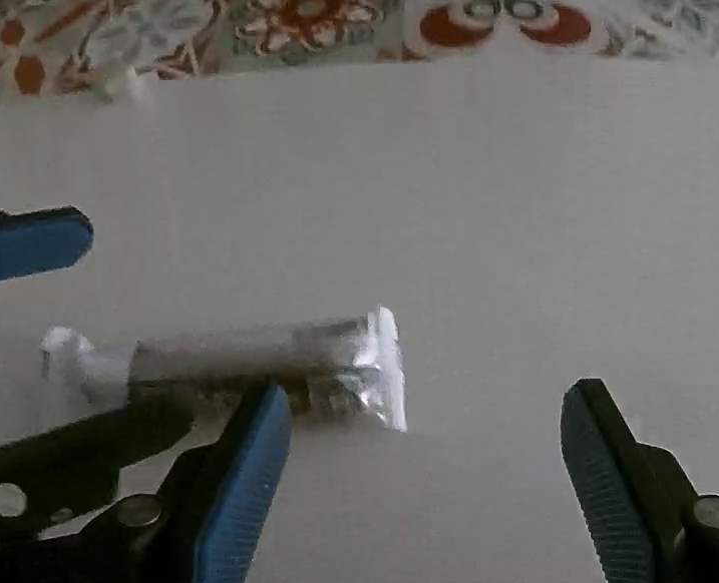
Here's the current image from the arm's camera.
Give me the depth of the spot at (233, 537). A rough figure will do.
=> 88 mm
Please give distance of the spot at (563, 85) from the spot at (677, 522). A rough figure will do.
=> 191 mm
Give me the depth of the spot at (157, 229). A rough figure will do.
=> 212 mm
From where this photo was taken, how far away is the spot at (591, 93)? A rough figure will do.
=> 218 mm
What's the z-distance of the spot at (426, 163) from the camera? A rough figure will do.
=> 210 mm
